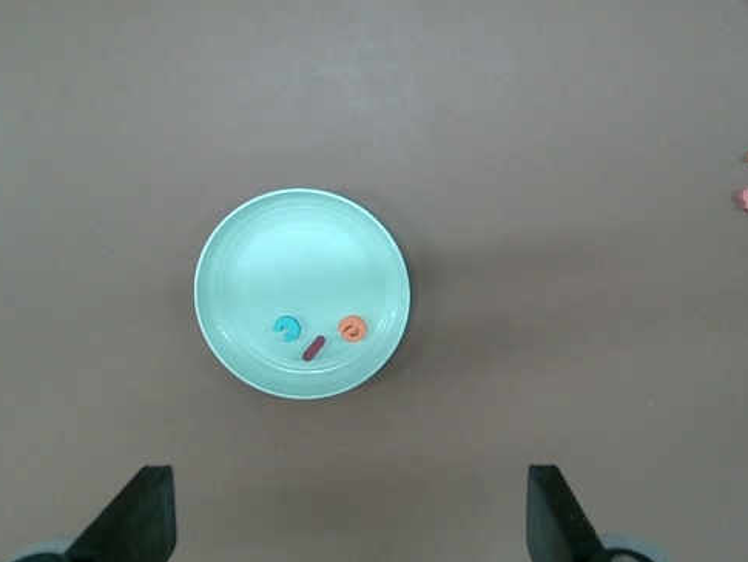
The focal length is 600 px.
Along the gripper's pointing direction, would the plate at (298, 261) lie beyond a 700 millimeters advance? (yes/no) no
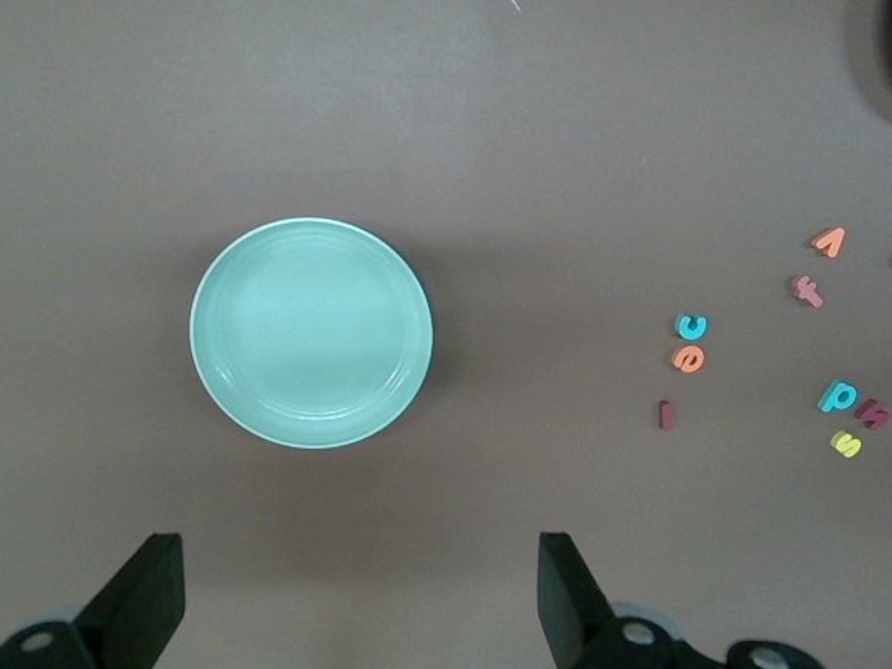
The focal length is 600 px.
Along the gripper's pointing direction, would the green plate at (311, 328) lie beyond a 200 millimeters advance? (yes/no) yes
